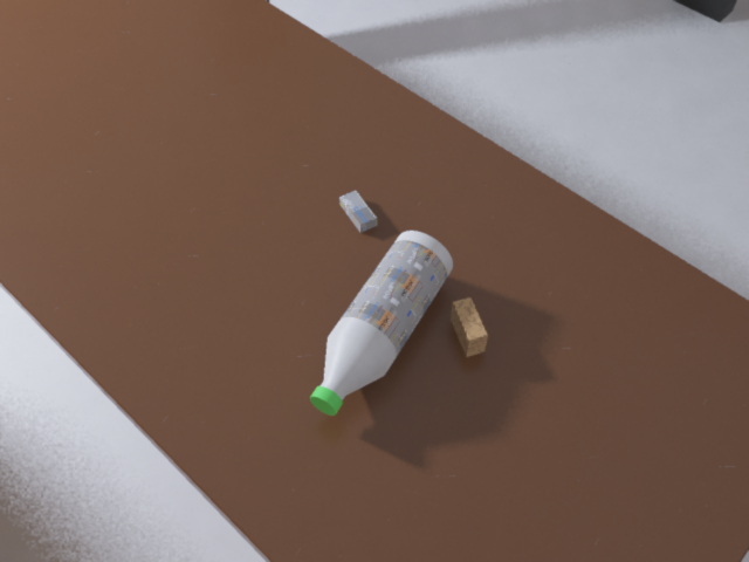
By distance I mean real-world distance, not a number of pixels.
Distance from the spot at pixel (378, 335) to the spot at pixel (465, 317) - 10 centimeters
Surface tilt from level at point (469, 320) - 1 deg
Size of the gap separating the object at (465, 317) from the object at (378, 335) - 2 centimeters
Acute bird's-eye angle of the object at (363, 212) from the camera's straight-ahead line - 30 deg
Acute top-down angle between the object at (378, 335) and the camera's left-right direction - 60 deg
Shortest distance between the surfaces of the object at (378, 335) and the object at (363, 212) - 6 centimeters
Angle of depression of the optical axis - 55 deg
